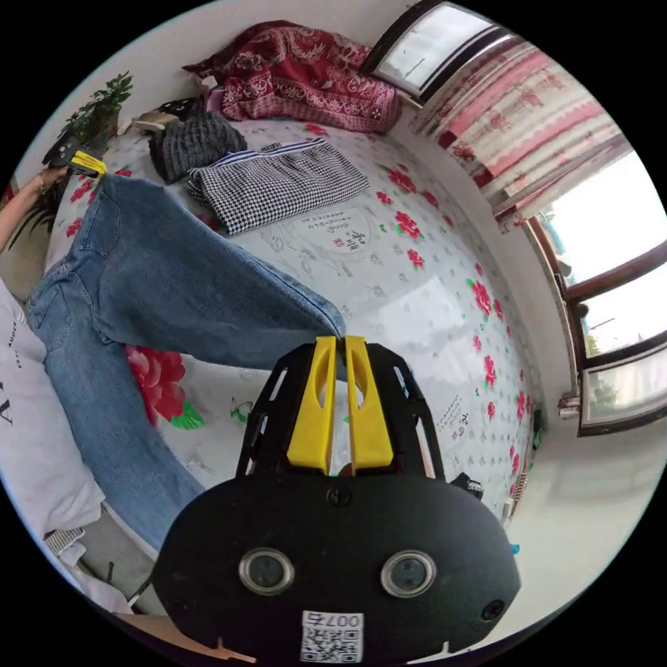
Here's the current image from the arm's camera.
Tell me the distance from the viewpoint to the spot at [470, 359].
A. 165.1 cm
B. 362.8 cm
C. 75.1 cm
C. 75.1 cm
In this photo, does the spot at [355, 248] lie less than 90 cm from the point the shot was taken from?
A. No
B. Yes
B. Yes
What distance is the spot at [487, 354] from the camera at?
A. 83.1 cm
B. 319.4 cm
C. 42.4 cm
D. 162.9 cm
A. 83.1 cm
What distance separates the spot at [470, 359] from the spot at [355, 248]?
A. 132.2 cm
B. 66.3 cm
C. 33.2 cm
B. 66.3 cm
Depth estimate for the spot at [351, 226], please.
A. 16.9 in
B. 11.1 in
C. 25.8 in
C. 25.8 in
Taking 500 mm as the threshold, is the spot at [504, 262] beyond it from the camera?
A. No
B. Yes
B. Yes
